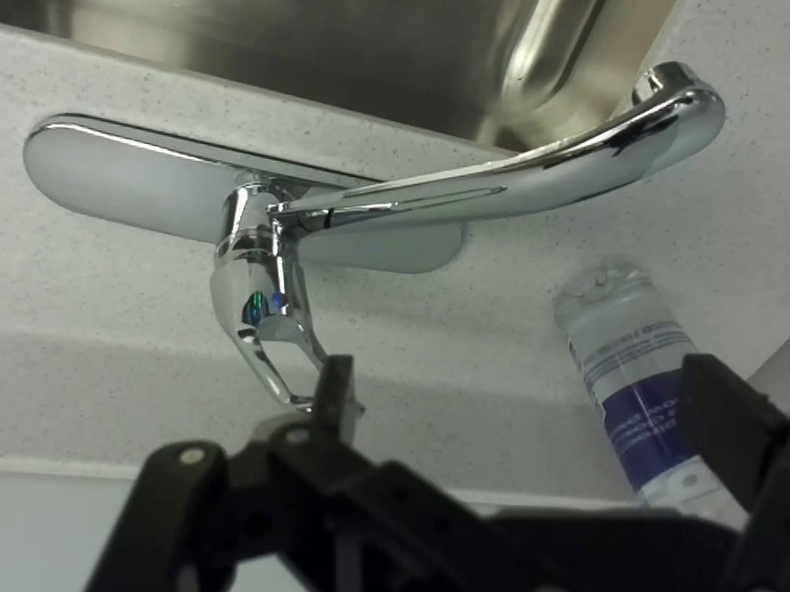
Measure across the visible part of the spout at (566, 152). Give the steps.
True size: about 16.4 cm
Endpoints: (358, 229), (719, 97)
Apparent size = sqrt((719 - 358)^2 + (229 - 97)^2) = 384 px
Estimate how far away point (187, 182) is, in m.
0.341
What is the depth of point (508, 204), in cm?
23.7
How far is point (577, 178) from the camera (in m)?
0.219
